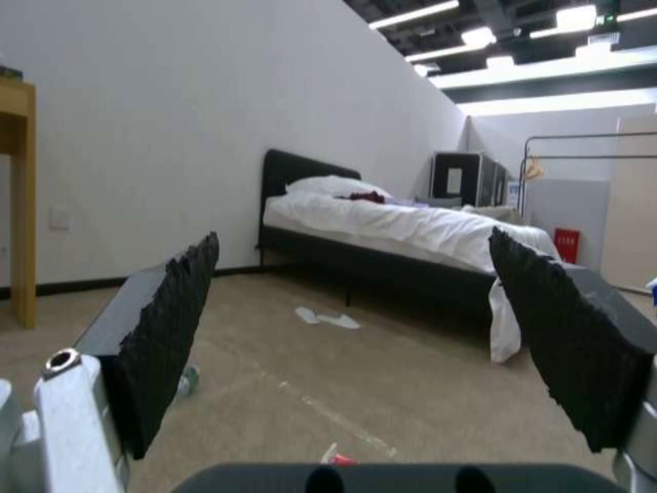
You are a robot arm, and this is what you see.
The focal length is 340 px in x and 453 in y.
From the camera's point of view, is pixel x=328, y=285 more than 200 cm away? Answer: Yes
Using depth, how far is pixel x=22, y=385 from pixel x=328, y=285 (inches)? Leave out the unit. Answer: 79.0
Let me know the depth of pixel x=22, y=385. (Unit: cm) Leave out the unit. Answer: 105.9
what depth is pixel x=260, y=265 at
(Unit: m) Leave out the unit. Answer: 2.941
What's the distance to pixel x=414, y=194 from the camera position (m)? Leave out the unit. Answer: 5.035
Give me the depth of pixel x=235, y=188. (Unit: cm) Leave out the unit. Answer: 269.2
